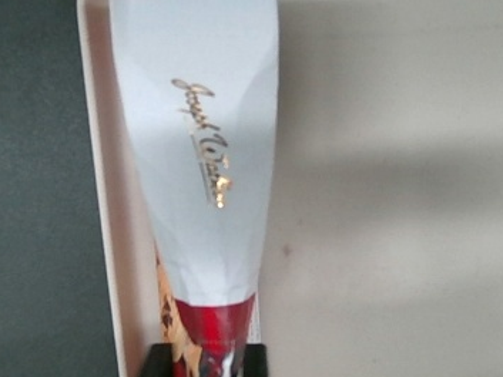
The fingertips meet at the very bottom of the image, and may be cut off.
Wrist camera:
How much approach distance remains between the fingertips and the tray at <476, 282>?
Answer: about 65 mm
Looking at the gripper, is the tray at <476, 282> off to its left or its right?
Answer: right
